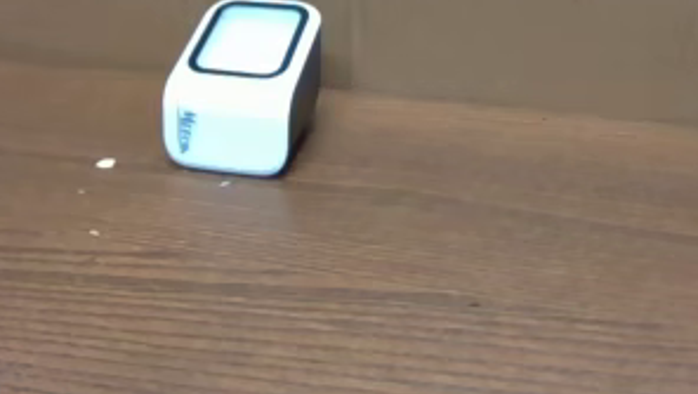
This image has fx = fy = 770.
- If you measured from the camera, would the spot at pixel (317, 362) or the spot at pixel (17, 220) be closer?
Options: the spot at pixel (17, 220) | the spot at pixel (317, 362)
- the spot at pixel (317, 362)
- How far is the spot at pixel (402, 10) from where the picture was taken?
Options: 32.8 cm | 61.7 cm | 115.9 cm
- 61.7 cm
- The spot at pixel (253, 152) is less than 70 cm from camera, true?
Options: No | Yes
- Yes
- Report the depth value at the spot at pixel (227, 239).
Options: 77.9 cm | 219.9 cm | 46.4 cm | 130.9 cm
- 46.4 cm
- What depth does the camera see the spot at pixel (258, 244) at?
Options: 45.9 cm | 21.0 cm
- 45.9 cm
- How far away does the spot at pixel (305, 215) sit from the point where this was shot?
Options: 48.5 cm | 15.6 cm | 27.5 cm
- 48.5 cm
